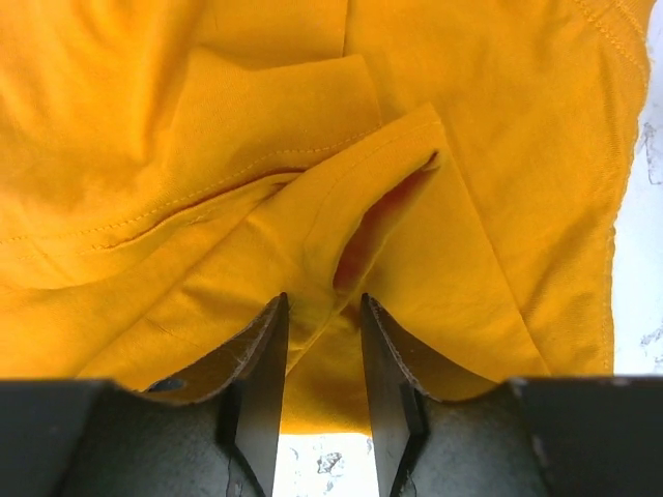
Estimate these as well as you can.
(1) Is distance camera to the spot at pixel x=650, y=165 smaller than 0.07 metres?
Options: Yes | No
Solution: No
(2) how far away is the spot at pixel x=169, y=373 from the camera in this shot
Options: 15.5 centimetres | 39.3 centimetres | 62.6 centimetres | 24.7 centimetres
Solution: 15.5 centimetres
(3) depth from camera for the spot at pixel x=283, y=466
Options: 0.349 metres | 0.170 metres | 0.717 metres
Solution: 0.170 metres
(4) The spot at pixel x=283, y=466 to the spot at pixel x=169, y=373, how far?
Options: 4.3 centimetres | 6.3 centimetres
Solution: 6.3 centimetres
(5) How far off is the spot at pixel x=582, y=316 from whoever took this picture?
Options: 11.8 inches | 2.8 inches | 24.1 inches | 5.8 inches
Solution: 5.8 inches
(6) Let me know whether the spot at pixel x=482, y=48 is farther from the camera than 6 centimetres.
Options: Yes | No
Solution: Yes
